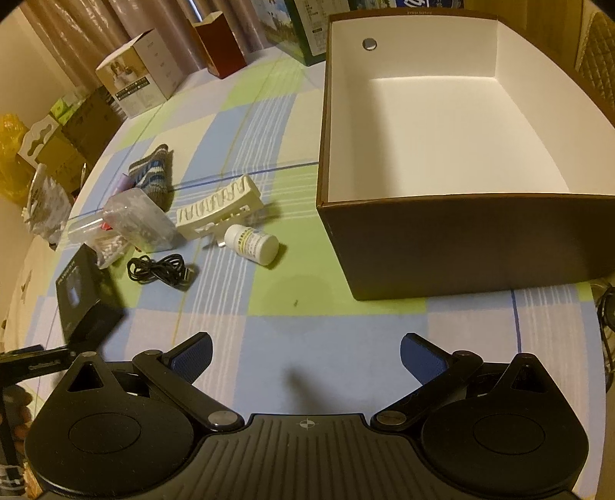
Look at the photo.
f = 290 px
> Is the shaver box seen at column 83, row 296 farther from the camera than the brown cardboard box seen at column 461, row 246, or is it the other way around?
the shaver box
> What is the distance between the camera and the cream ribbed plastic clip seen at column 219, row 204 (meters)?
0.256 m
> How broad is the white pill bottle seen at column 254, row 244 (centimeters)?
2.7 cm
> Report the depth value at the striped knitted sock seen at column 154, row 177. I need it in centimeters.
34.9 cm
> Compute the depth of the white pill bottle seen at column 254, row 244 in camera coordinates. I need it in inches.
9.5 in
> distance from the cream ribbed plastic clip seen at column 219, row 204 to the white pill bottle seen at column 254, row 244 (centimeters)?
5.6 cm
